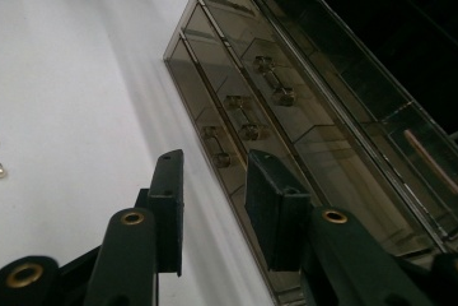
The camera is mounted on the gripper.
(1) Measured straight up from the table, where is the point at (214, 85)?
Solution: 4.2 cm
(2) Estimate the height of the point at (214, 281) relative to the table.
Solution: 0.0 cm
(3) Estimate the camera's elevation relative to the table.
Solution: 16.1 cm
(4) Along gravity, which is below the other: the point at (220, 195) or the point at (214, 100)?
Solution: the point at (220, 195)
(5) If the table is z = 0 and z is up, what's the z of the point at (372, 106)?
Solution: 7.7 cm
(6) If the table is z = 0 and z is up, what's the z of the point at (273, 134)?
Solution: 6.5 cm
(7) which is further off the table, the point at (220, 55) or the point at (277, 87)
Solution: the point at (277, 87)
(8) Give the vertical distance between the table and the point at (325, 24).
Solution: 9.3 cm
